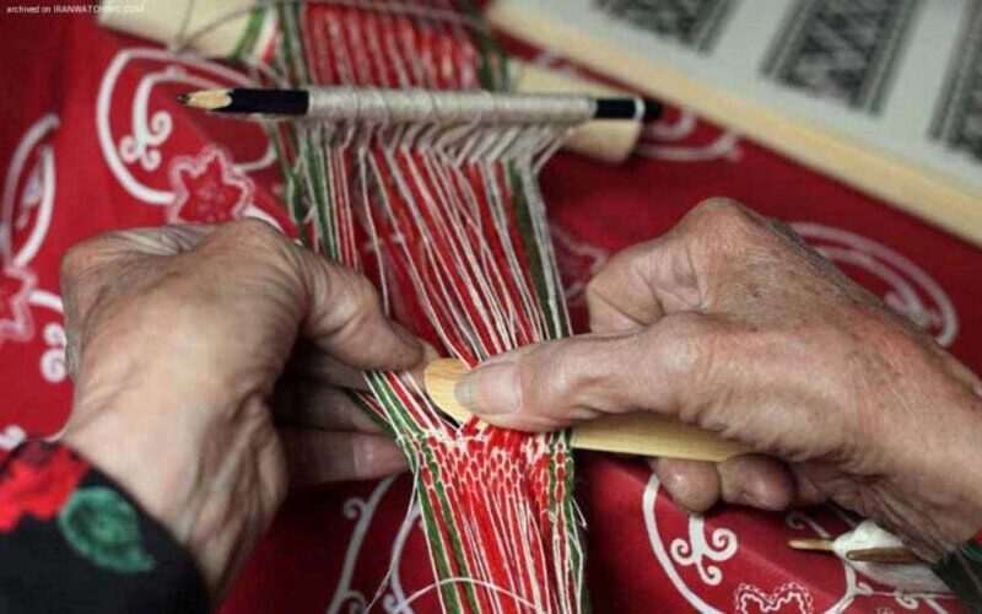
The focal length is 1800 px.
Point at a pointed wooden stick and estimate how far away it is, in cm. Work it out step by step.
Position in the image: (604, 427)
Edge pixels: (427, 383), (746, 452)
Span in pixels = sqrt((746 - 427)**2 + (452 - 383)**2) = 326 px
Actual span ~ 9.5 cm
Distance from the camera = focal length * actual span / span in pixels = 1800 * 9.5 / 326 = 52.5 cm
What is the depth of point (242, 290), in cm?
47.2
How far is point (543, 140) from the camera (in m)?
0.61
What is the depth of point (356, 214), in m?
0.58
